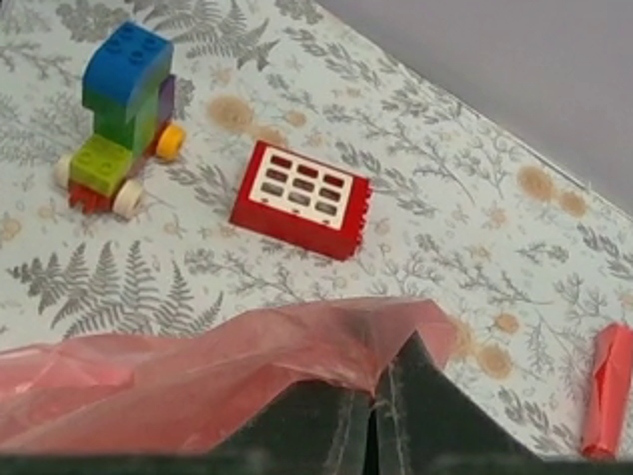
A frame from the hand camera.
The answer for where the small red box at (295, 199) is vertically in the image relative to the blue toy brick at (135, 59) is down.
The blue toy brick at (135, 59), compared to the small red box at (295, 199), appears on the left side in the image.
